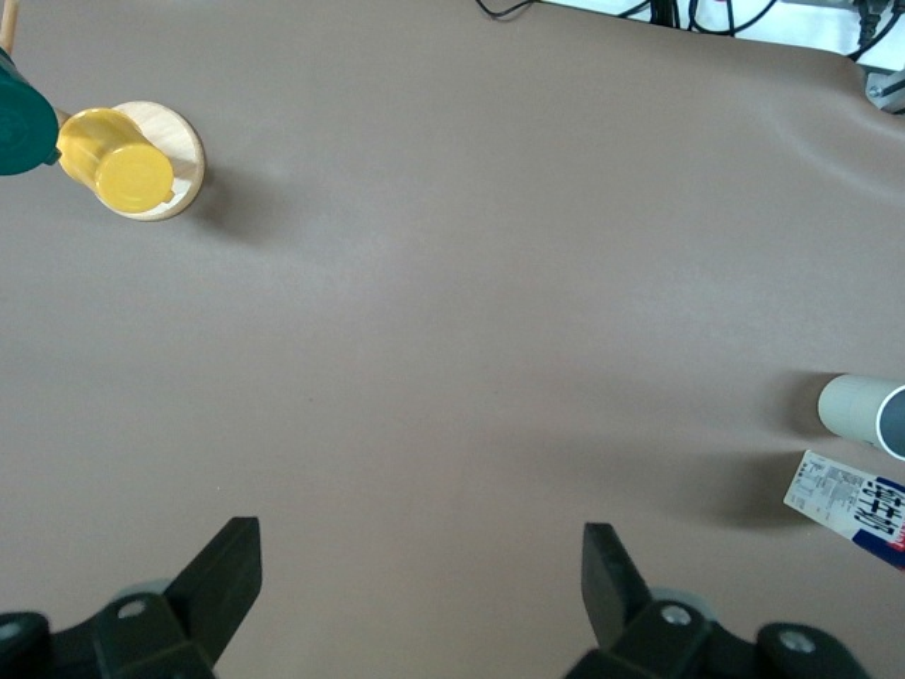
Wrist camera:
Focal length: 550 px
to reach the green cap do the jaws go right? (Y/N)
N
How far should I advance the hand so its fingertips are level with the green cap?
21.5 cm
